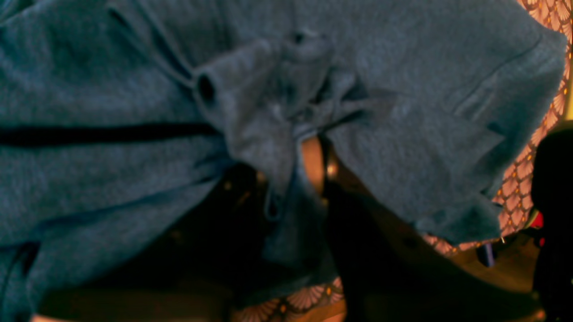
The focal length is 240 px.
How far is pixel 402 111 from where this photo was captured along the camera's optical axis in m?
0.126

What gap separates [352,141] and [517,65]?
12.9cm

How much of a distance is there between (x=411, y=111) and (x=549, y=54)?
4.35 inches

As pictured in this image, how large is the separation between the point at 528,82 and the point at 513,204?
0.187 metres

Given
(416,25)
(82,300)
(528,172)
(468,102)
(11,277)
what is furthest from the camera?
(528,172)

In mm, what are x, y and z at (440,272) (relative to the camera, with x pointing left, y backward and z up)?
(-33, -54, -24)

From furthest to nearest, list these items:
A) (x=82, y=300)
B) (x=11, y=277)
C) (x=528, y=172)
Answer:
1. (x=528, y=172)
2. (x=11, y=277)
3. (x=82, y=300)

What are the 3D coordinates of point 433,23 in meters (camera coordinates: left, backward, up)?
(-0.076, -0.128, 0.075)

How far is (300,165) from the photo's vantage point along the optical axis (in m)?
0.094

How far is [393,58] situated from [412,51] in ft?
0.041

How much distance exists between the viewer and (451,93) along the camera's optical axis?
145 millimetres

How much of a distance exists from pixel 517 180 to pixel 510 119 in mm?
164

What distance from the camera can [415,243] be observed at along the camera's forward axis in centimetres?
6.2

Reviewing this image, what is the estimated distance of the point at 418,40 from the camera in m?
0.129

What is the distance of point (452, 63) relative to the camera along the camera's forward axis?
14.1 cm

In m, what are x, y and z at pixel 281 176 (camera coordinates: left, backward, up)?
(0.004, -0.093, -0.005)

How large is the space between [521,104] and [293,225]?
16.9cm

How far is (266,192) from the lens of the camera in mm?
93

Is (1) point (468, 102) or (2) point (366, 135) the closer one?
(2) point (366, 135)

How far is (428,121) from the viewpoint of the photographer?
130 mm

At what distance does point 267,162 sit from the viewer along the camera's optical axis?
91 mm

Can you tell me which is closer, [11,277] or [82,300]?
[82,300]

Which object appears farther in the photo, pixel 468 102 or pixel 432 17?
pixel 468 102
